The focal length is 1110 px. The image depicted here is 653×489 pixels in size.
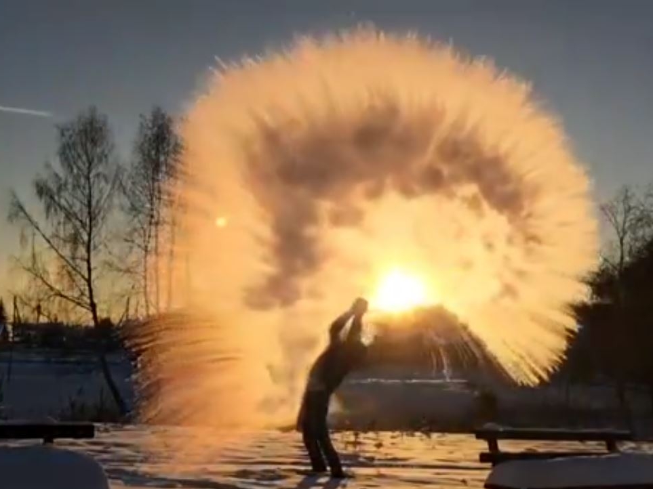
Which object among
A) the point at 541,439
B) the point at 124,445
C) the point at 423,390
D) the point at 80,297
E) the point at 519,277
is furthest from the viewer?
the point at 423,390

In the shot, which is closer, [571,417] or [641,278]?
[571,417]

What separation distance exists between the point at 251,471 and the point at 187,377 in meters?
12.2

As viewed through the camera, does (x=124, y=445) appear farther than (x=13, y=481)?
Yes

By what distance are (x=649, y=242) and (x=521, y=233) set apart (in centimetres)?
2364

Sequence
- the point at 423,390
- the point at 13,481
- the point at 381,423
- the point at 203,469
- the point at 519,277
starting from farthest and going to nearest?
the point at 423,390
the point at 381,423
the point at 519,277
the point at 203,469
the point at 13,481

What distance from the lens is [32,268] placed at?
30.0 meters

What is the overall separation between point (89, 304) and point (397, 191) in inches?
546

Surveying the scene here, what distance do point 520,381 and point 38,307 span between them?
14430 millimetres

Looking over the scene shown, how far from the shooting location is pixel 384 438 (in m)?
19.2

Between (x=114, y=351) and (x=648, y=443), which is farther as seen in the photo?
(x=114, y=351)

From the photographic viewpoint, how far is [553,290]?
19.6 meters

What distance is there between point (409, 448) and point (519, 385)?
23887 mm

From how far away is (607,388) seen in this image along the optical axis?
134ft

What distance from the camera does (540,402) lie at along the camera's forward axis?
3421 centimetres

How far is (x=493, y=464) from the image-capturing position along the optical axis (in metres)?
10.4

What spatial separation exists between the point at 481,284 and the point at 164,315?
32.7 feet

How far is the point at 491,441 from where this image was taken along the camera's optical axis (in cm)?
1098

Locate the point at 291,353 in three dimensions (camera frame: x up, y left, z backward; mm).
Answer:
(-1979, 638, -20006)

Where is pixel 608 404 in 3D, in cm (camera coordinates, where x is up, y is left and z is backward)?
(-520, -915, -3623)

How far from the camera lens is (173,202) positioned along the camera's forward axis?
2776 cm

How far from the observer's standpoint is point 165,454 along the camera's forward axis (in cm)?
1517

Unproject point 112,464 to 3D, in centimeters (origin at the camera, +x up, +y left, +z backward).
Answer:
(-267, 259, -1333)
